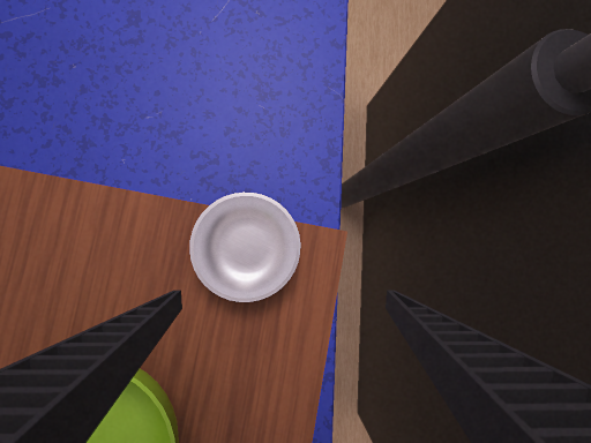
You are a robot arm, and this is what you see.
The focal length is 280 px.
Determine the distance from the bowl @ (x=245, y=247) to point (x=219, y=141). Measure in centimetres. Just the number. 10.2
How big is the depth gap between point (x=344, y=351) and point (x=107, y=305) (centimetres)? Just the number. 87.2
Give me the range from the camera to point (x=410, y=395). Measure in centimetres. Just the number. 72.6
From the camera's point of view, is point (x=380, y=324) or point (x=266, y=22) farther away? point (x=380, y=324)
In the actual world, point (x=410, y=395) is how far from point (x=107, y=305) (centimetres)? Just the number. 76.1
